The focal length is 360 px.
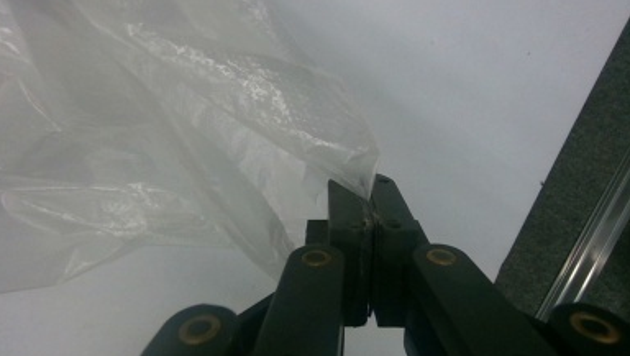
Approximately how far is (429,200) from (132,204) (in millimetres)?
147

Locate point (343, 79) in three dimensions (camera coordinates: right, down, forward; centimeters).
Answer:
(1.5, -5.1, 18.5)

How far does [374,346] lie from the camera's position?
0.596 ft

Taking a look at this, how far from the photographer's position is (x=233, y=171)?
170mm

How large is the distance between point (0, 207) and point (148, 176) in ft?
0.225

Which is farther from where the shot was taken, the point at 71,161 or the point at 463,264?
the point at 71,161

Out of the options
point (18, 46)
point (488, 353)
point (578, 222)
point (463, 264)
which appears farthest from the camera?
point (578, 222)

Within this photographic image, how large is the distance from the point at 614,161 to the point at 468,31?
3.430 ft

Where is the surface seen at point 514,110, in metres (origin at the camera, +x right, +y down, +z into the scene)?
(0.110, -0.037, 0.192)

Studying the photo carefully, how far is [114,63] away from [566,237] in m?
1.100

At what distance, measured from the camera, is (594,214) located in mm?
929

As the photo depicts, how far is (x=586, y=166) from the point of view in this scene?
0.935 meters

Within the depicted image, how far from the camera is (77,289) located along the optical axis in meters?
0.173

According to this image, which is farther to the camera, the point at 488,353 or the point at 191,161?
the point at 191,161

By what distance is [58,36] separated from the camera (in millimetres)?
167

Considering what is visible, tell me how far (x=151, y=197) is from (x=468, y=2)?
0.636 ft

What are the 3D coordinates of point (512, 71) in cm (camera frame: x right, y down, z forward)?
(11.0, -5.9, 19.3)

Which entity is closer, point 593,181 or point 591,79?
point 591,79

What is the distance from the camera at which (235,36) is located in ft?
0.576

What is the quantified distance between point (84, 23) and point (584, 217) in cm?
114.3

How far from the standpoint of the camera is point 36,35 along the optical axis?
0.165 meters

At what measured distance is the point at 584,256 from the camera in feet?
3.030

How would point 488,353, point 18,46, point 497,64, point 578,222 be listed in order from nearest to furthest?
point 488,353 → point 18,46 → point 497,64 → point 578,222
